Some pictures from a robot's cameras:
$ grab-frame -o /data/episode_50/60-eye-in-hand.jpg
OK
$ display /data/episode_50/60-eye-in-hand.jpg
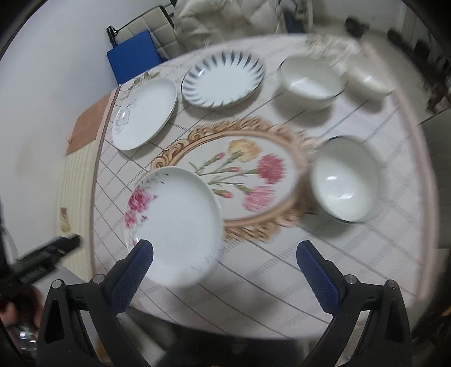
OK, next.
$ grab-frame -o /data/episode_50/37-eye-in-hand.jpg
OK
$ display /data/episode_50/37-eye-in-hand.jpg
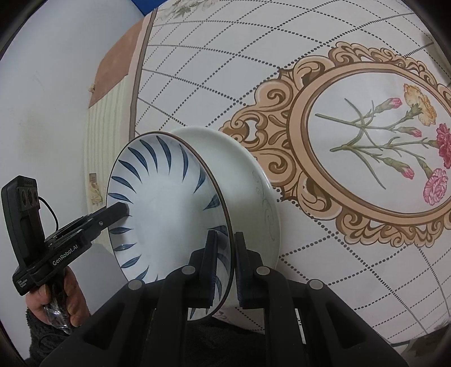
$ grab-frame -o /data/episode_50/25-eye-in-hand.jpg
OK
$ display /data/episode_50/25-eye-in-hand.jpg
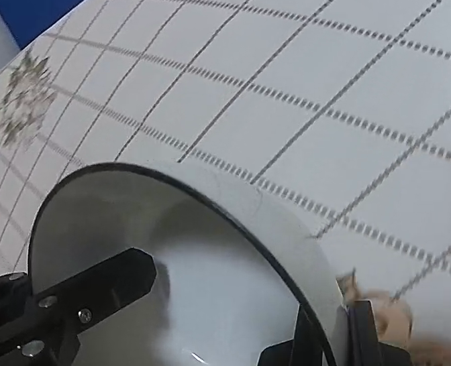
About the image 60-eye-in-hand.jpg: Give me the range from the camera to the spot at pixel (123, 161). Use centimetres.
40.2
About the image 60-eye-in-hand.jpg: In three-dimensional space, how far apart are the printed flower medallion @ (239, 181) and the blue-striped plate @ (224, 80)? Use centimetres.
23.6
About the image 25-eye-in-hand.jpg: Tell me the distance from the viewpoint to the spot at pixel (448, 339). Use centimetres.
18.0
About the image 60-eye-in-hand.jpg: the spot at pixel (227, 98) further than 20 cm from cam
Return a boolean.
True
